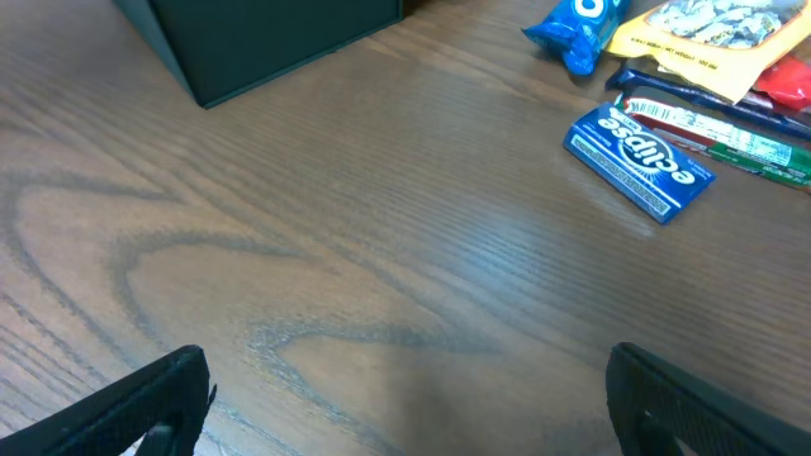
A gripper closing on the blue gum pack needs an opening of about 3.8 centimeters.
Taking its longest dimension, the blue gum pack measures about 7.6 centimeters.
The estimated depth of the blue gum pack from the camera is 23.2 centimeters.
